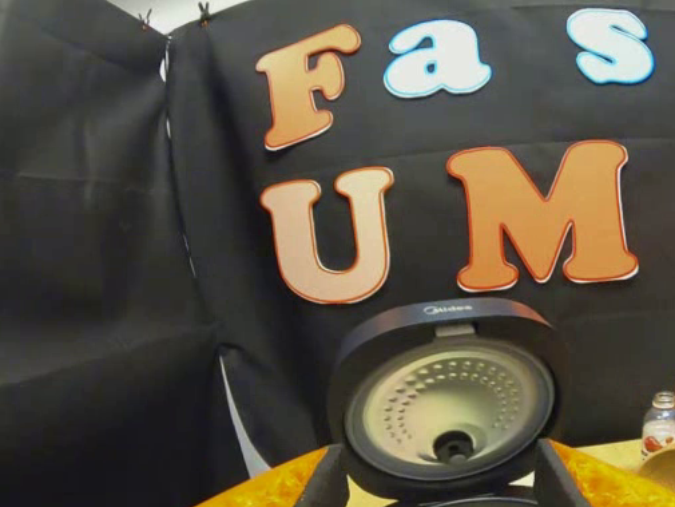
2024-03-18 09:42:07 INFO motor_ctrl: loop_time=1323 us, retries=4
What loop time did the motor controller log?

The logged loop time was 1323 us.

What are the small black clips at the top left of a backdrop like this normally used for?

Holding fabric in place

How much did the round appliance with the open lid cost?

Can't tell from the photo

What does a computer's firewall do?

Filters network traffic

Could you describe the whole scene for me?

A black cloth backdrop hangs behind the scene, decorated with large cut-out letters in orange, pale pink and light blue. In front of it, a dark round appliance has its lid open, showing a metallic, dimpled inner side. Orange gripper fingers reach in from the bottom, and a small bottle is partly visible at the right edge.

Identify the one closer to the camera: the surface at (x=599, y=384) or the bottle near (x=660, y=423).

bottle near (x=660, y=423)

